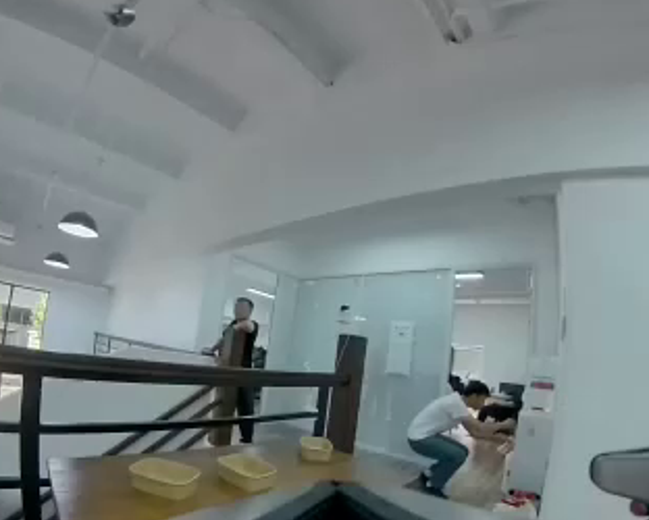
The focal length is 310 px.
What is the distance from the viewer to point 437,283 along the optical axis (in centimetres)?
366.5

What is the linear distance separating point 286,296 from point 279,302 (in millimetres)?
161

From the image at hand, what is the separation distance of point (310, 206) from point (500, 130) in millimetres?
1442

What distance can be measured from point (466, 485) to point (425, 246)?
277.7 cm

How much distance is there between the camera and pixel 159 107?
349.7 cm

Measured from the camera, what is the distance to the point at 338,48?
8.723 feet

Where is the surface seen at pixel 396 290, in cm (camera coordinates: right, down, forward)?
(92.5, 37.6, 399.6)

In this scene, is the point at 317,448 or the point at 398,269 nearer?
the point at 317,448

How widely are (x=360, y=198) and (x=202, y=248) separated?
2172mm

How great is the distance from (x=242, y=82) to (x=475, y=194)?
2.704 m

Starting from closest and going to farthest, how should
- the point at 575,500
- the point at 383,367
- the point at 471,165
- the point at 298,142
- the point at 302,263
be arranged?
the point at 575,500 < the point at 471,165 < the point at 298,142 < the point at 383,367 < the point at 302,263

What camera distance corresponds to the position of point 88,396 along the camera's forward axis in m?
1.880

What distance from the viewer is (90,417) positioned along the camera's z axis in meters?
1.816

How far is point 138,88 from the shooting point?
10.428ft

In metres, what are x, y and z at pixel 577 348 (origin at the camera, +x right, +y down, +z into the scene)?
(1.163, 0.359, 1.170)

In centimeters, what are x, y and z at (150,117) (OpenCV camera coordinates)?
(-214.9, -185.8, 365.2)

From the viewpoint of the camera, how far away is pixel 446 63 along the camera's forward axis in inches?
82.84

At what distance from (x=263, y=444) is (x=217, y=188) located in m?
3.235

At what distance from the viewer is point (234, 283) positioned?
4.341m

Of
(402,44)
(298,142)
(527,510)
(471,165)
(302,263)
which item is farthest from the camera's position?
(302,263)

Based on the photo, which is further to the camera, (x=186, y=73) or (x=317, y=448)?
(x=186, y=73)

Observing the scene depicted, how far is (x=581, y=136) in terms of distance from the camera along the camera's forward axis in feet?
4.558

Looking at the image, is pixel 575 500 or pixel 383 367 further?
pixel 383 367
